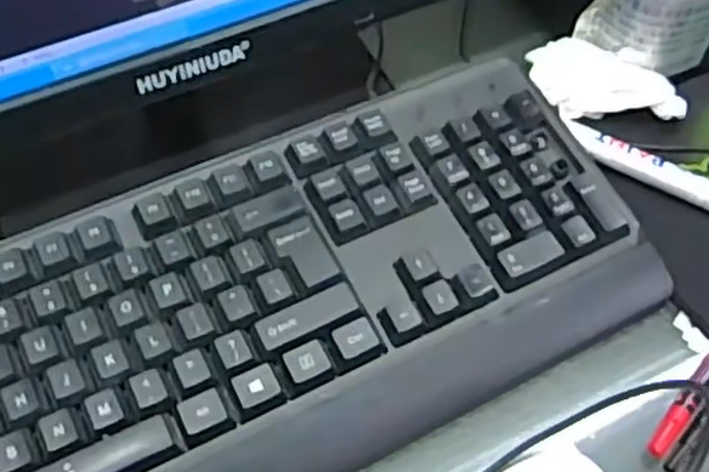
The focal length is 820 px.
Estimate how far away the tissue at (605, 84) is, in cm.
48.4
